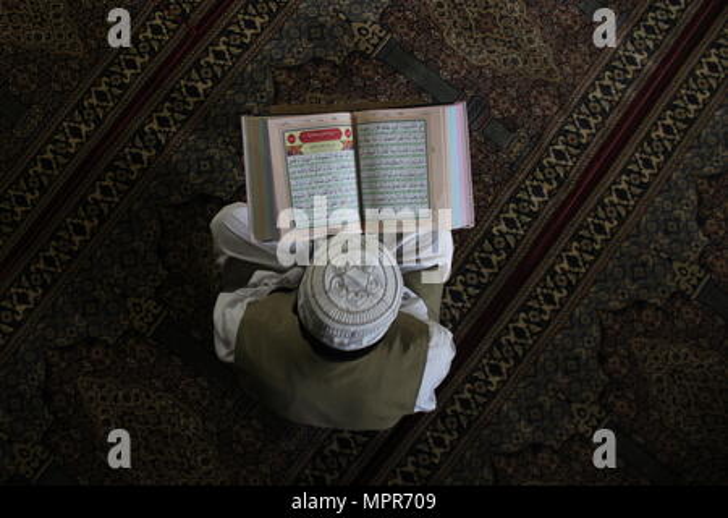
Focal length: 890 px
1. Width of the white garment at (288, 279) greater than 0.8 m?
nope
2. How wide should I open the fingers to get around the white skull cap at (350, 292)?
About 0.19 m across.
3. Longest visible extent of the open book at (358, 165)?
About 0.43 m, I think.
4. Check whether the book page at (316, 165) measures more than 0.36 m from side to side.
nope
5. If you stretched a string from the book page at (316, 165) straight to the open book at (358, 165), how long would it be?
About 0.08 m, straight-line.
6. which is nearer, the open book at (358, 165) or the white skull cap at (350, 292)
The white skull cap is in front.
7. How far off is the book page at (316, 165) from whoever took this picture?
Approximately 1.69 m.
